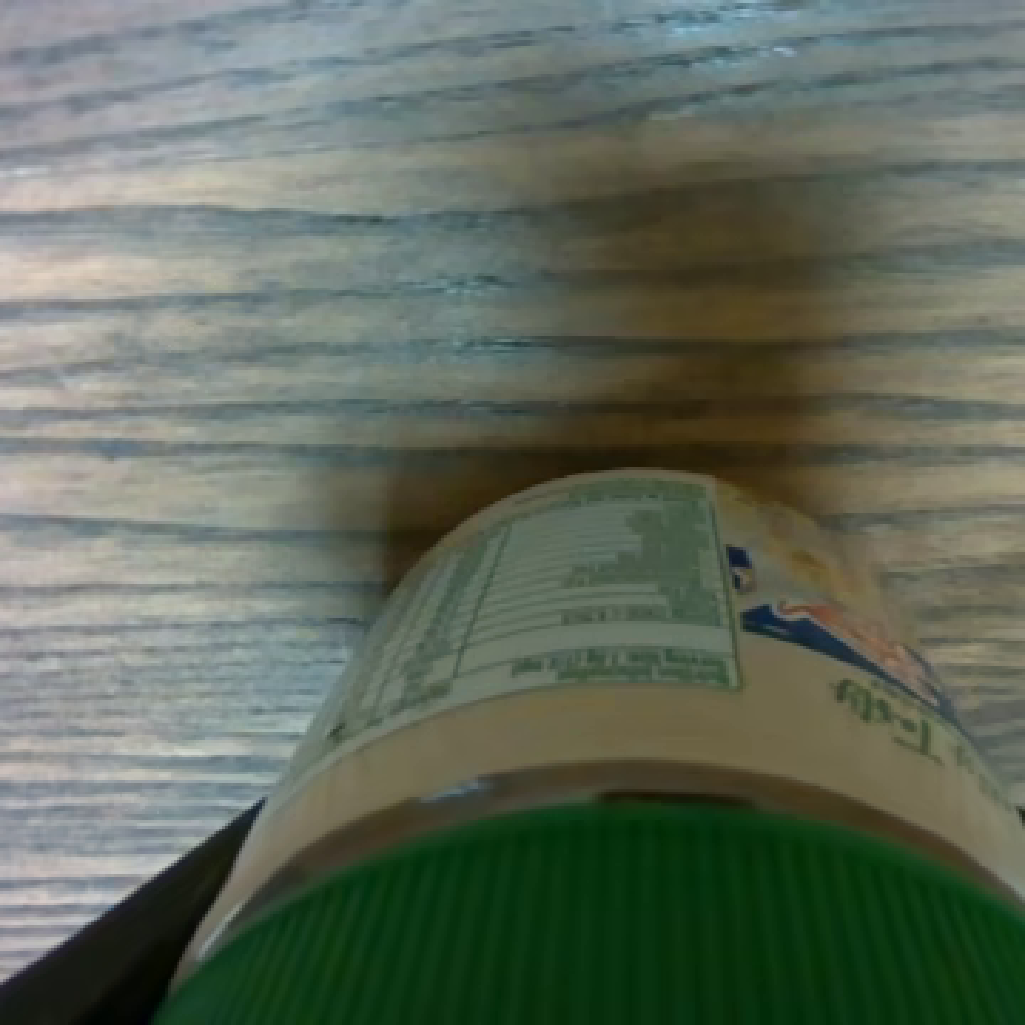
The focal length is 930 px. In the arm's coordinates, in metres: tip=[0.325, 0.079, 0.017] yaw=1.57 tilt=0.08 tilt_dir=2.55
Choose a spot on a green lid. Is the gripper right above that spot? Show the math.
Green lid: at (582, 912)
Spot straight below the gripper: (643, 709)
Offset right in the image ≈ -0.005 m
Offset up in the image ≈ 0.026 m (measured in the arm's xy plane; from this camera angle, the point appears below the landing spot)
Image right, in the arm's axes = (cos(yaw), sin(yaw)) = (cos(1.57), sin(1.57)) = (0.001, 1.000)
Image up, in the arm's axes = (-sin(yaw), cos(yaw)) = (-1.000, 0.001)
Move = offset right × image right + offset up × image up = -0.005 × (0.001, 1.000) + 0.026 × (-1.000, 0.001) = (-0.026, -0.005) m
New position = tip + move = (0.325, 0.079) + (-0.026, -0.005) = (0.299, 0.074) m
Length of the move = √((-0.026)² + (-0.005)²) = 0.026 m
Lined up (within 0.02 m)? 0.026 ≥ 0.02, so no
